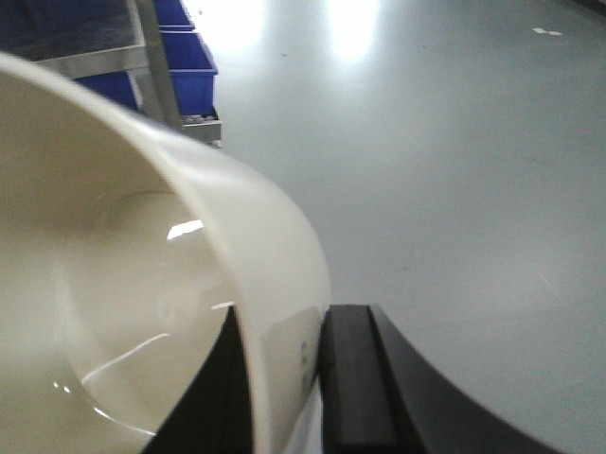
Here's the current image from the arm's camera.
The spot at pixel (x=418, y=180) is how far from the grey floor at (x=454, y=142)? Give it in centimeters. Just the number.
27.9

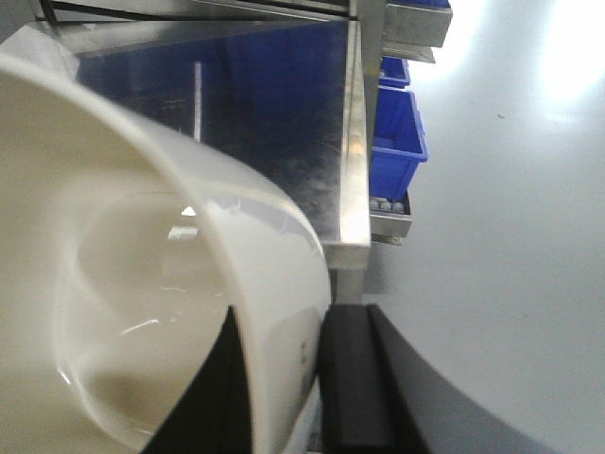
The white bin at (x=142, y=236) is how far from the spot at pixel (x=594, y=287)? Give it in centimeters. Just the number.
141.1

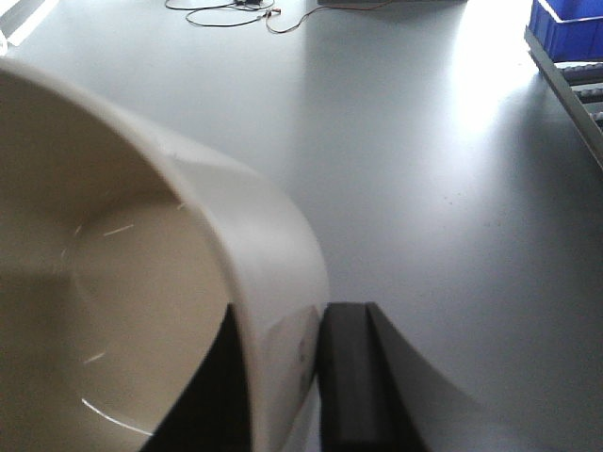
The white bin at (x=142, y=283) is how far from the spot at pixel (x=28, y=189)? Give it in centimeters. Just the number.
4.6

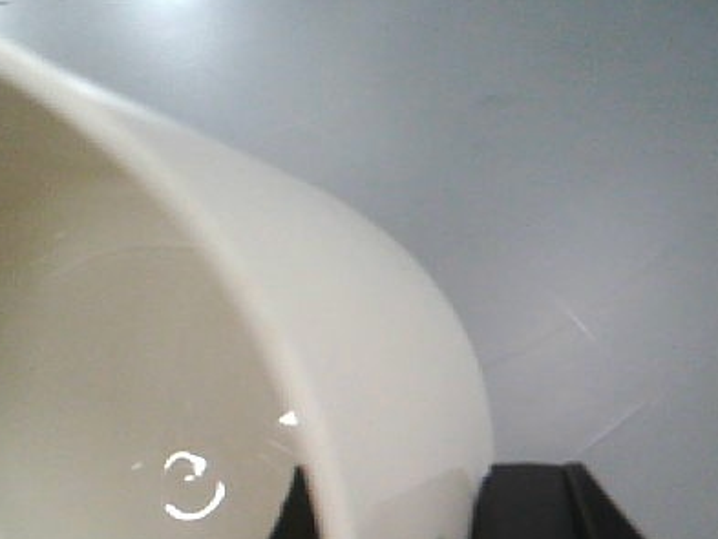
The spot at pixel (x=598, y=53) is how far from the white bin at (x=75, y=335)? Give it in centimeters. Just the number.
196.9

